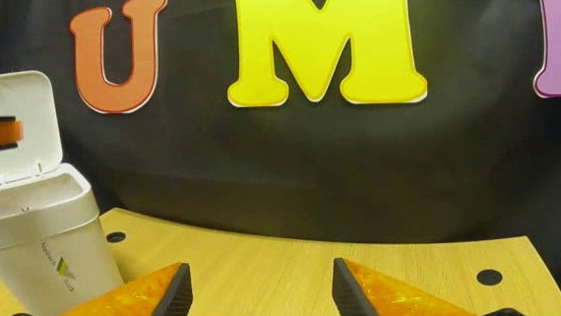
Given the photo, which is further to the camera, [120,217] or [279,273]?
[120,217]

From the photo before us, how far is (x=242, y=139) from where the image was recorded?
0.614 m

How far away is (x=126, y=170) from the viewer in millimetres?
734

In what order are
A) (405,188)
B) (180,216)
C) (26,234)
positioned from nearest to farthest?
1. (26,234)
2. (405,188)
3. (180,216)

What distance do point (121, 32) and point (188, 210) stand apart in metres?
0.508

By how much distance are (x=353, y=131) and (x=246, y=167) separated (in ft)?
0.762

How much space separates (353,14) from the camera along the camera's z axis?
463mm

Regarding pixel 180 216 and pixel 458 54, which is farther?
pixel 180 216

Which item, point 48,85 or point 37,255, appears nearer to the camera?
point 37,255

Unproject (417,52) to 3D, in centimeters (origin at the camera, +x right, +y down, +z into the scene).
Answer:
(22.9, -19.0, 45.8)

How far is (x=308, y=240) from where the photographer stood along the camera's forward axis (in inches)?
27.88

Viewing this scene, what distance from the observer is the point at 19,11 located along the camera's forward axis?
678 millimetres

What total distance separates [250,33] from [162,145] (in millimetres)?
339

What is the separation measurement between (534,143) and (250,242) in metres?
0.654

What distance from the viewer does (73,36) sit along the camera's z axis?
2.104 feet

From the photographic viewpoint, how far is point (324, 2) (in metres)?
0.472

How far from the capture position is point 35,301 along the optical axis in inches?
11.74

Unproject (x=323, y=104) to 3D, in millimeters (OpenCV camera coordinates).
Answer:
(76, -104, 540)

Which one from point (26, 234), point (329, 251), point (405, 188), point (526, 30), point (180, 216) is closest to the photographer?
point (26, 234)

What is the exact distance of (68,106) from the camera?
72.1 centimetres

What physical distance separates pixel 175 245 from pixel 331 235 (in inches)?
14.10

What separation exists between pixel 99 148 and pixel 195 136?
1.030 ft

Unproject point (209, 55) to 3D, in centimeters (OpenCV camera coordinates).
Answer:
(-13.8, -22.3, 56.7)
